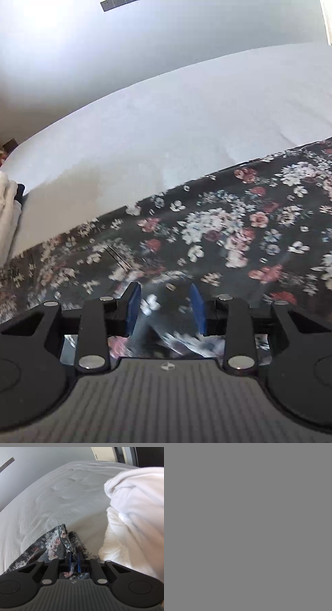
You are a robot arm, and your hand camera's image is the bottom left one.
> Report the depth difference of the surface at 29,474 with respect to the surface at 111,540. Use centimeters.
approximately 108.9cm
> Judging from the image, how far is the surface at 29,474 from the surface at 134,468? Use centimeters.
approximately 163.6cm
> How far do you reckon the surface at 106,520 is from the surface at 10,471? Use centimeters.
approximately 181.8cm
